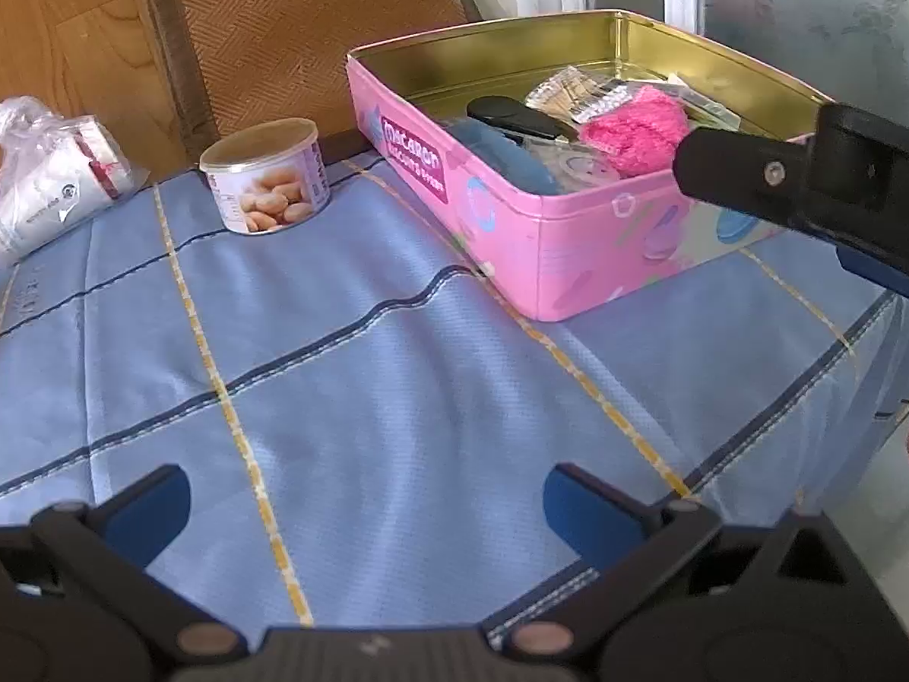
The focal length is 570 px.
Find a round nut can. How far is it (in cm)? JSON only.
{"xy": [266, 173], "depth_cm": 35.0}
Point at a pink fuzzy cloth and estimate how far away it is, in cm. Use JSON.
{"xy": [641, 136], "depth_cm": 31.0}
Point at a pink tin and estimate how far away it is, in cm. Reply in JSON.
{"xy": [561, 256], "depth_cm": 24.2}
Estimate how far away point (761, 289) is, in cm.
25.9
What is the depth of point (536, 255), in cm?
24.4
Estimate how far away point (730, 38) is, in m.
0.45
